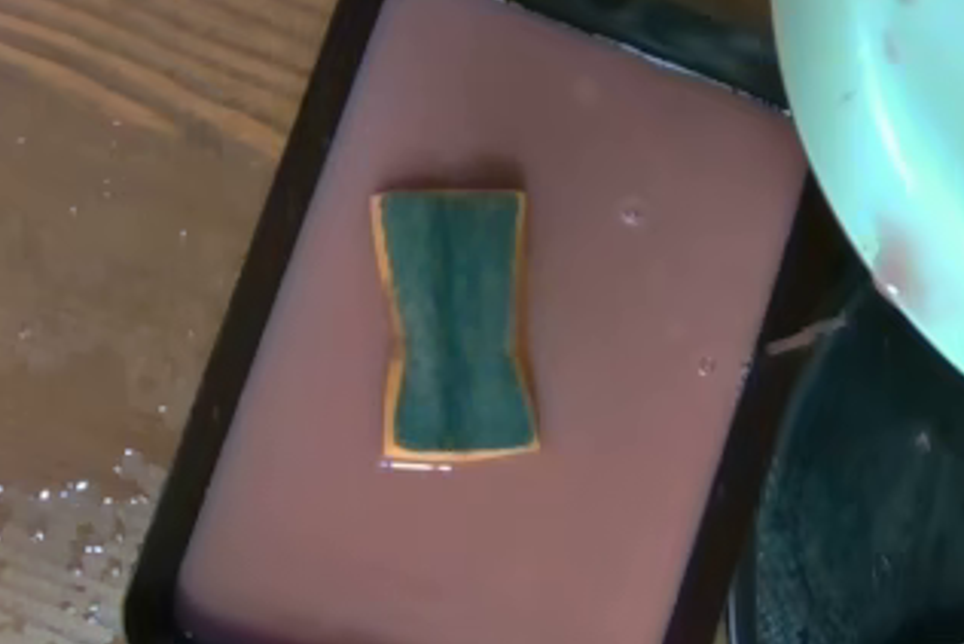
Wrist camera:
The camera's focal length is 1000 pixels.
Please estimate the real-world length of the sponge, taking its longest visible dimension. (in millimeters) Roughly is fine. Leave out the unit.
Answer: 95
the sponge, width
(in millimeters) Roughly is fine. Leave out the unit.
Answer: 42
